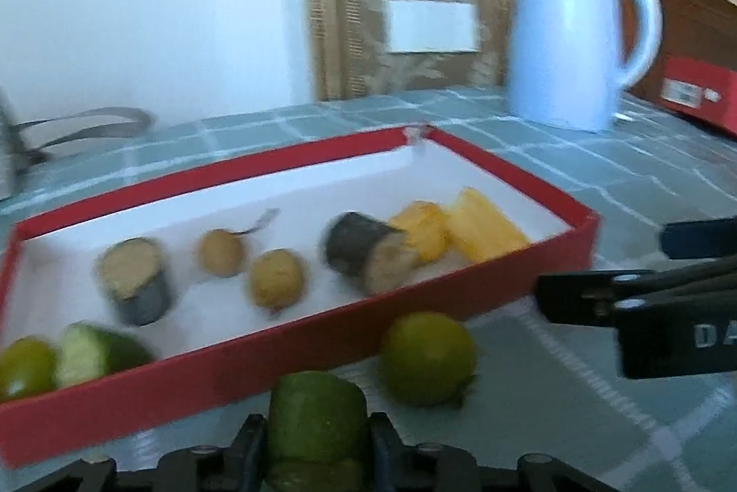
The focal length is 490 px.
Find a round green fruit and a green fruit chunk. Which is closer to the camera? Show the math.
Round green fruit: pixel (428, 358), depth ≈ 16.5 cm
Green fruit chunk: pixel (318, 427), depth ≈ 13.0 cm
Depths: 13.0 < 16.5
Closer: green fruit chunk
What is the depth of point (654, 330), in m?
0.103
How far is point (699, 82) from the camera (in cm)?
55.1
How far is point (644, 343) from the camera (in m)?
0.106
